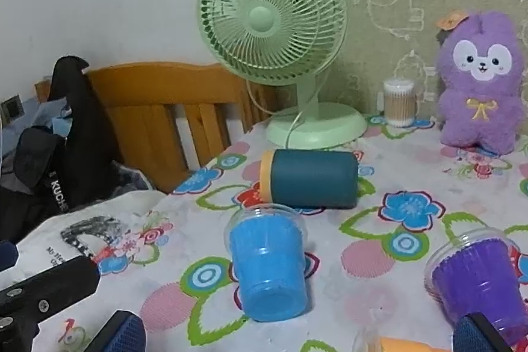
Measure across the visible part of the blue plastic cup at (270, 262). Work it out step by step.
Real size ≈ 5.9 cm
Endpoints: (234, 270), (304, 255)
Size in the image = √((304 - 234)² + (270 - 255)²) = 72 px
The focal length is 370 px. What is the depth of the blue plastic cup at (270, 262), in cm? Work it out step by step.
Distance from the camera = focal length · real size / size in the image = 370 · 5.9 / 72 = 30.3 cm
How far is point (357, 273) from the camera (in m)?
0.342
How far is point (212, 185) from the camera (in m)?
0.515
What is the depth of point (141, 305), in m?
0.334
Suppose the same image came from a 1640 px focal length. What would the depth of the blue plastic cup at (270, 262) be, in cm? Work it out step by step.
Distance from the camera = focal length · real size / size in the image = 1640 · 5.9 / 72 = 134.4 cm
